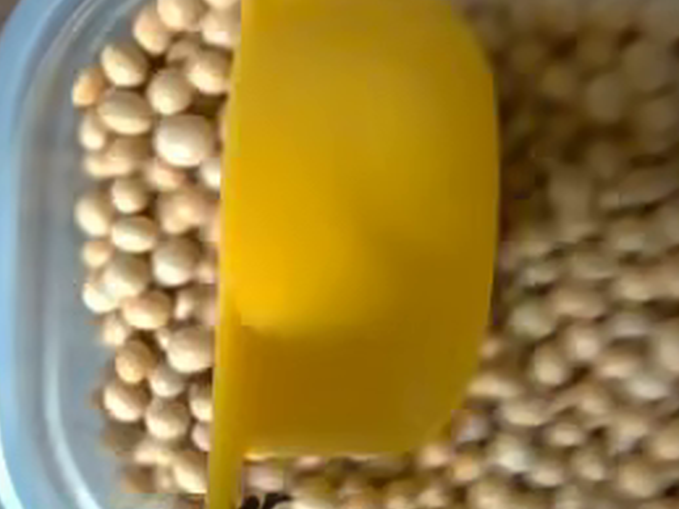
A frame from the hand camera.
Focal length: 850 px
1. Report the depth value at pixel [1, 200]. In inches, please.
Somewhere near 4.5 inches.
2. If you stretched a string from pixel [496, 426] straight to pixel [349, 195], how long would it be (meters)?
Estimated: 0.051 meters.
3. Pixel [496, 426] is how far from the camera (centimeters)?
I'd say 13.2 centimeters.
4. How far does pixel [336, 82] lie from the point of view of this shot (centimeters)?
The camera is 10.1 centimeters from pixel [336, 82].
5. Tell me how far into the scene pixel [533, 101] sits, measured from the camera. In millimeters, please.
It's about 119 millimeters away.
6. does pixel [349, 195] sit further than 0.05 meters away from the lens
yes
